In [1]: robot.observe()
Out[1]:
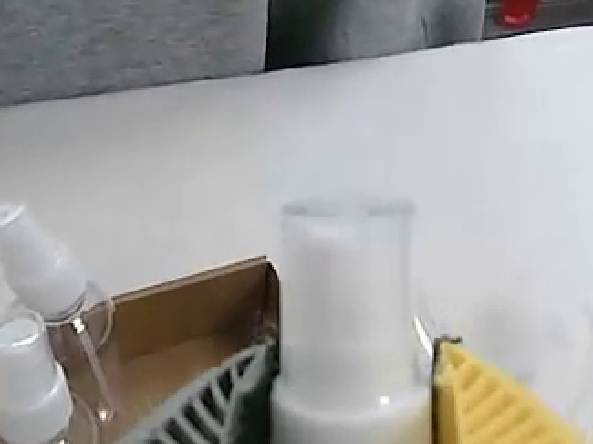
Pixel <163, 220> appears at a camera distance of 46 cm.
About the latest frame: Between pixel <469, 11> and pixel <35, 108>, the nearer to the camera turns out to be pixel <35, 108>.
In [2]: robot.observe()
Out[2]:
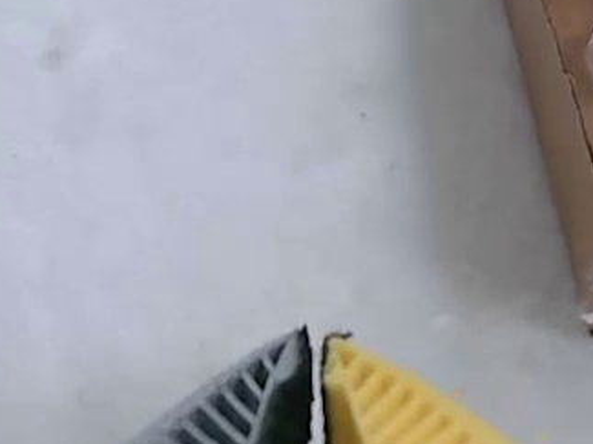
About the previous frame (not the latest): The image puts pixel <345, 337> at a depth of 11 cm.
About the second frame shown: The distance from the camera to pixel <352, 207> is 23 cm.
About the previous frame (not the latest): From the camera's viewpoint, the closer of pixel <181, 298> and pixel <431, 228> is pixel <181, 298>.
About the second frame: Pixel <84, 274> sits 23 cm from the camera.
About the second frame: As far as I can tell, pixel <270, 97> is 26 cm from the camera.
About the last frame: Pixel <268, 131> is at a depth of 25 cm.
